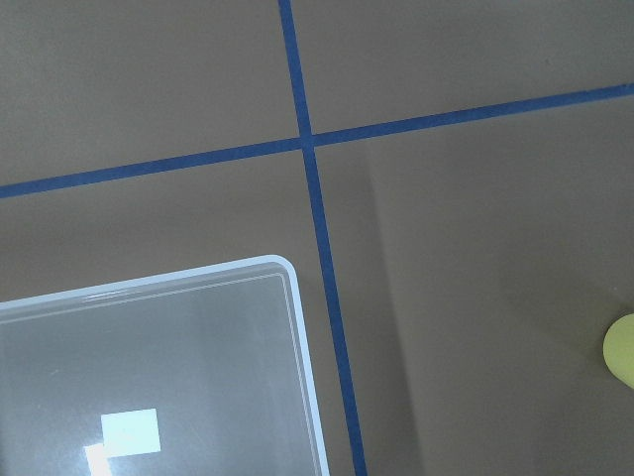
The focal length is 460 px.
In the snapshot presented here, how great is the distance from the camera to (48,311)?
36.9 cm

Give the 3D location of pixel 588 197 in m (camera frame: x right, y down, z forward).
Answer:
(0.221, -0.035, 0.374)

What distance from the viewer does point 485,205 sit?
1.227ft

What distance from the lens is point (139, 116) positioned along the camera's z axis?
1.229ft

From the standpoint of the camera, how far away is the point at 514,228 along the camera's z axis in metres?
0.37

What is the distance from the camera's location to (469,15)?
0.38 metres

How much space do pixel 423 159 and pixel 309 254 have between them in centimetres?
12.1

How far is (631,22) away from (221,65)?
33.9 cm

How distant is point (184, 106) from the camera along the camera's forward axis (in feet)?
1.23

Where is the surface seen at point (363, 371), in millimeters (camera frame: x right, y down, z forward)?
(37, 105, 372)

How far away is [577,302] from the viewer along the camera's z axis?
1.223 ft

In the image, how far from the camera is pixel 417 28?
0.38 m

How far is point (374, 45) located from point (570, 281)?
0.816 feet

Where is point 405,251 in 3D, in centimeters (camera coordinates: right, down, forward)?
(7.1, 0.9, 37.3)

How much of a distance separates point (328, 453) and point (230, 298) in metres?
0.15

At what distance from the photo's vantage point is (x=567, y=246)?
0.37m

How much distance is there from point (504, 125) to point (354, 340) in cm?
21.3

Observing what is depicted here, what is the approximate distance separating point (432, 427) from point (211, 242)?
23.3 centimetres
